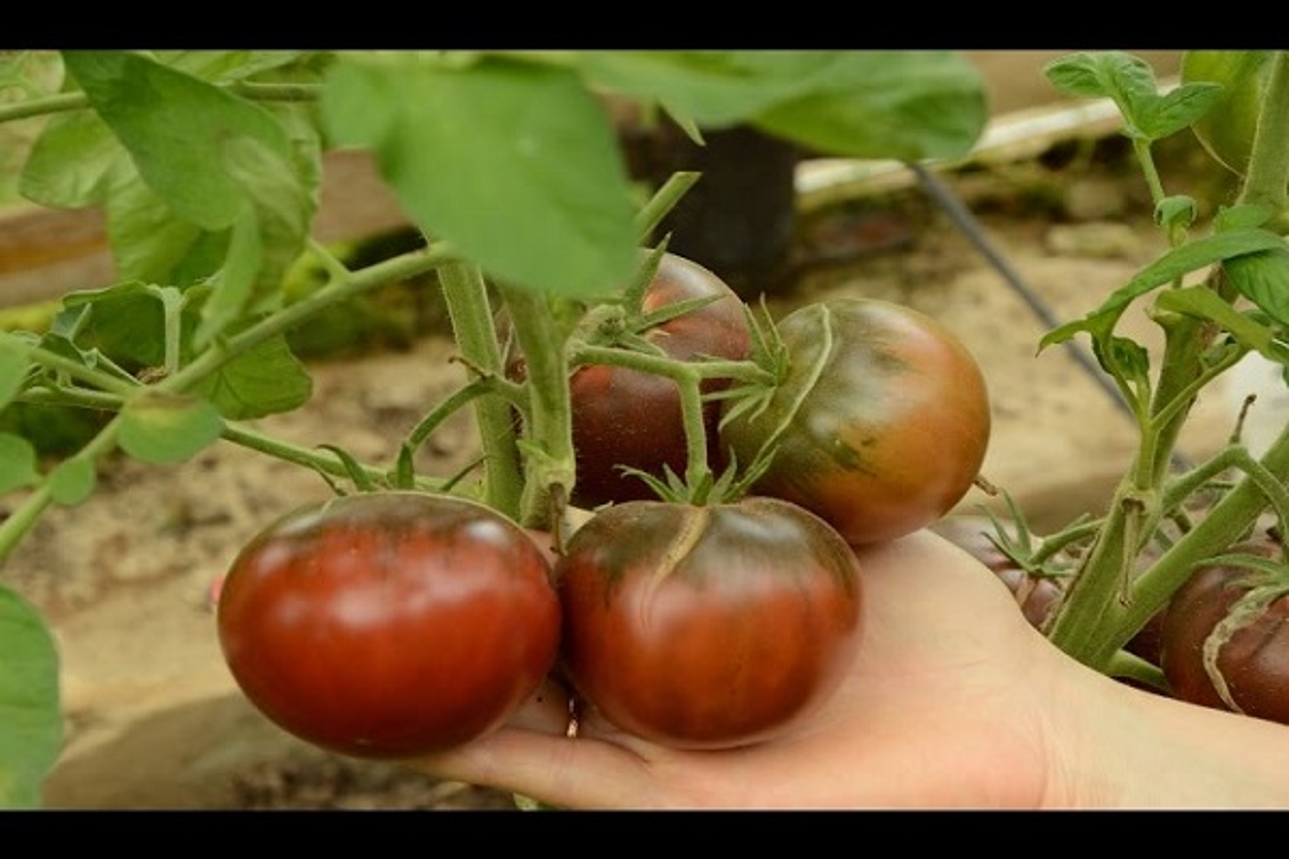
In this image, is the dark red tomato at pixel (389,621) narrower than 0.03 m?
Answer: No.
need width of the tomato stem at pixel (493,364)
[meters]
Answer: Best guess: 0.011 m.
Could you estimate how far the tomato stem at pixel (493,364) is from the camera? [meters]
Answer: It's 0.715 m away.
